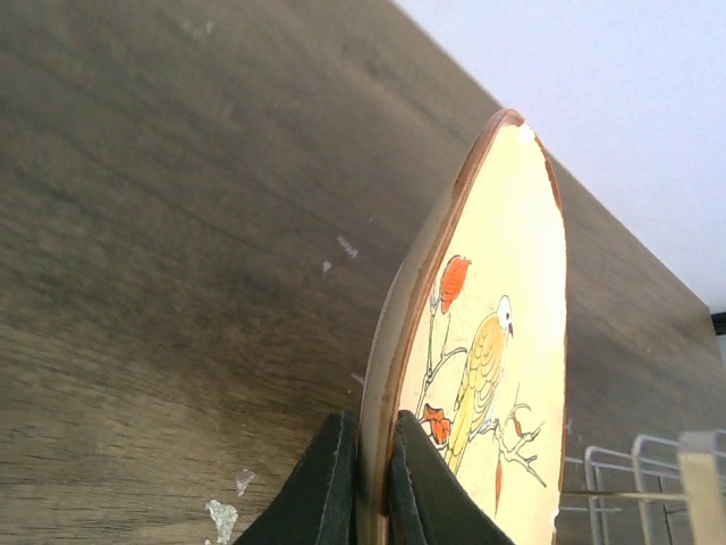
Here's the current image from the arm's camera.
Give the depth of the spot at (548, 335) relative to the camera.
Around 8.4in
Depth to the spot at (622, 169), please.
Around 19.0in
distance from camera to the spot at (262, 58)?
Around 9.6in
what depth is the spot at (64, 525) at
Around 5.2in
